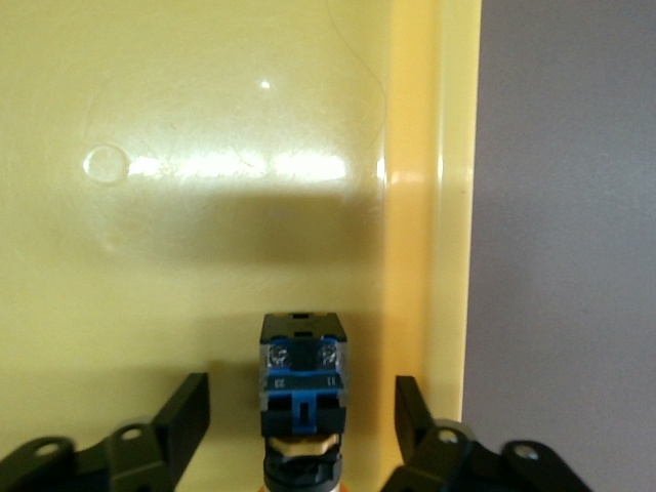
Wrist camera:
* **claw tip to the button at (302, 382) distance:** 3.4 cm
